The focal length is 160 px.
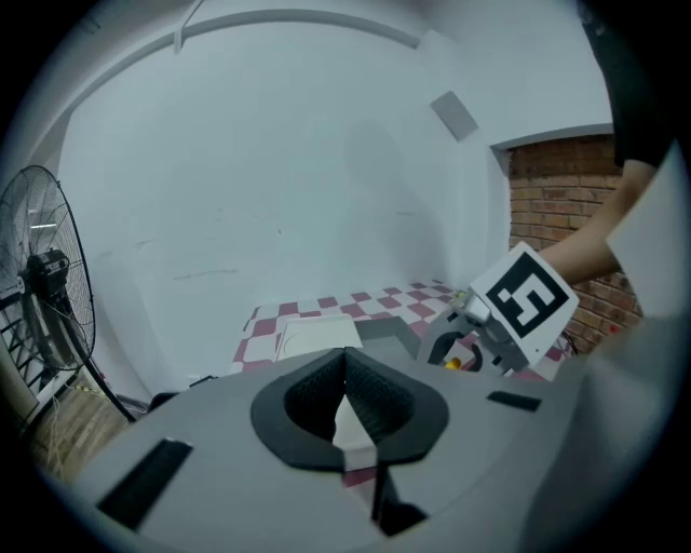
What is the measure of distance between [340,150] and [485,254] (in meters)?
0.746

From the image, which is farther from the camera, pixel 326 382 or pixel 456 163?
pixel 456 163

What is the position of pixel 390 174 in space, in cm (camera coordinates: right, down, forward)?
(17.0, -38.3, 55.1)

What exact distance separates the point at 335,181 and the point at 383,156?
22.6 centimetres

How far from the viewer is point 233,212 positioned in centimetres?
43.6

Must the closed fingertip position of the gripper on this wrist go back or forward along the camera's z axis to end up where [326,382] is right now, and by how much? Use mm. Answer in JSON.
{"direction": "back", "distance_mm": 26}

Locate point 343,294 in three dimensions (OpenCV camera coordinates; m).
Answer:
(-0.007, 0.074, 0.609)

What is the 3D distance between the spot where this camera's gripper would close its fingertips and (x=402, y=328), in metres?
0.269

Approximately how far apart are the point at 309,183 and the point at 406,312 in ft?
1.694

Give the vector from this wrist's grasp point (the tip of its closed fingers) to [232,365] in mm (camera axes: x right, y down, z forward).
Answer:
(-245, 138, 166)

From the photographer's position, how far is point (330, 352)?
0.098 metres

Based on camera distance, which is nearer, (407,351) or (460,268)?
(407,351)

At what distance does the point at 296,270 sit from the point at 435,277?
631 millimetres

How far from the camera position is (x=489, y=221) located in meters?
0.566

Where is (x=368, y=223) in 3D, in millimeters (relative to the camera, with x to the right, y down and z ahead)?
(84, -188, 572)

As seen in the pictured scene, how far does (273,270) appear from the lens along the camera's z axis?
516mm

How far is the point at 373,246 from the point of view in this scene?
0.599m

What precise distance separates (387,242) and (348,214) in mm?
186

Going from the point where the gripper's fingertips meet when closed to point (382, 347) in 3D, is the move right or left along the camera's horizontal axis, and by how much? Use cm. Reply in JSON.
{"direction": "right", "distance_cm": 7.3}

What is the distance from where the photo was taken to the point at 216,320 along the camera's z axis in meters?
0.490

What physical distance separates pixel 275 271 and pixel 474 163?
3.210 ft

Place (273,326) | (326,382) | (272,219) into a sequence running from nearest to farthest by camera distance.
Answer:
(326,382) → (273,326) → (272,219)

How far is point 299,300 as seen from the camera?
565mm

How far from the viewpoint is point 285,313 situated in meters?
0.483

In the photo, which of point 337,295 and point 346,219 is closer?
point 346,219

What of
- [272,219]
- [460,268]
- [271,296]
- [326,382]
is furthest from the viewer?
[460,268]

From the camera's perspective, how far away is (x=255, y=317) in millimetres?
459
